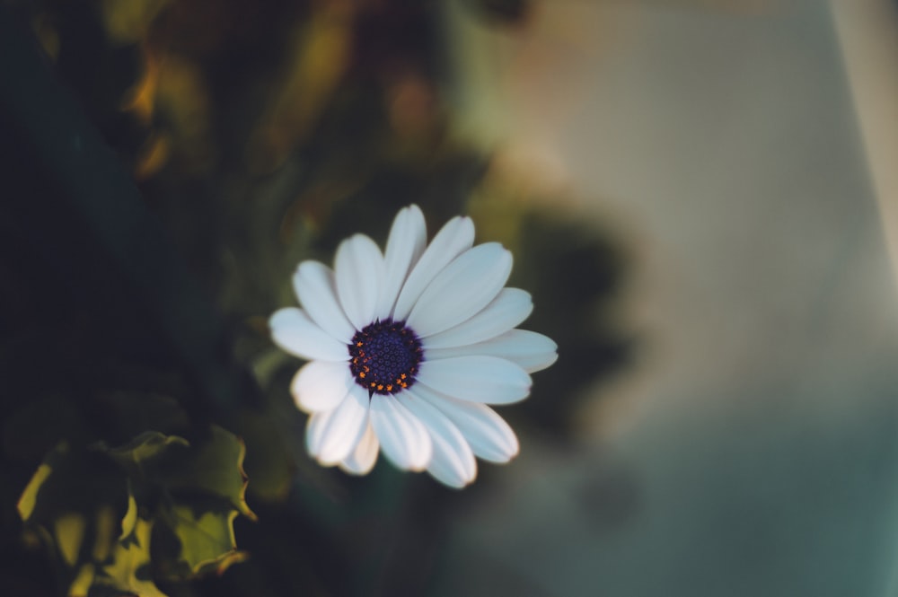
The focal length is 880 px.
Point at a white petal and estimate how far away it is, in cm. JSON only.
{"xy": [508, 349], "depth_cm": 16.9}
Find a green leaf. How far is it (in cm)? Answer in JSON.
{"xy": [206, 539], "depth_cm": 19.5}
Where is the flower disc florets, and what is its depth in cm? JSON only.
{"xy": [385, 356], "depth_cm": 17.1}
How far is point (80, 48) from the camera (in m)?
0.226
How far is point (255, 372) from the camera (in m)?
0.215
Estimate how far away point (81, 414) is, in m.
0.211
